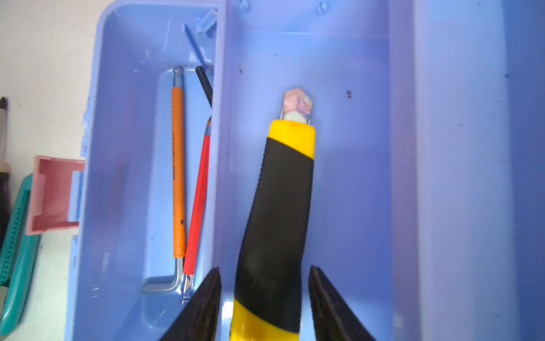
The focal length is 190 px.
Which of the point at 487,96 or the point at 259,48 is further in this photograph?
the point at 259,48

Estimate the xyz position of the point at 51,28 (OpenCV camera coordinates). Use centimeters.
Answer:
(-23.6, -14.8, 21.4)

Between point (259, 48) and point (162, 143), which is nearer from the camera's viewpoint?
point (259, 48)

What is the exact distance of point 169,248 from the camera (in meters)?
0.19

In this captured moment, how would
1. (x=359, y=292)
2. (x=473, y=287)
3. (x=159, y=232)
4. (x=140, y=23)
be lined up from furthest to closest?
(x=159, y=232) > (x=140, y=23) > (x=359, y=292) > (x=473, y=287)

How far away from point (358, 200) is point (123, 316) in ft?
0.69

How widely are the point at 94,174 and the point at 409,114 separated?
0.19 m

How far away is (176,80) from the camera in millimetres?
198

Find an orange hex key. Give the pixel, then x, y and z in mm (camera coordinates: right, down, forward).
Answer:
(178, 177), at (-83, 7, 189)

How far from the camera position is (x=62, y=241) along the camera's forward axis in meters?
0.20

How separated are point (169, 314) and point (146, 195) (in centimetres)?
11.1

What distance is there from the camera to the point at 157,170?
0.20 m

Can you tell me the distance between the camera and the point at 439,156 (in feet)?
0.29

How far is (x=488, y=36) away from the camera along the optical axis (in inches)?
3.67

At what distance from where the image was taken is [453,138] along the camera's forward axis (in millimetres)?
89

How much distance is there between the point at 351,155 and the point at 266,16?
0.322ft

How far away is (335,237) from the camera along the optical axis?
0.12 metres

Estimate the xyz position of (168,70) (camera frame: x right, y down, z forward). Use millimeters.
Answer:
(-99, -99, 203)

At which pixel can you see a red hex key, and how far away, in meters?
(198, 200), 0.188 meters

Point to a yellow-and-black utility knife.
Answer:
(280, 206)
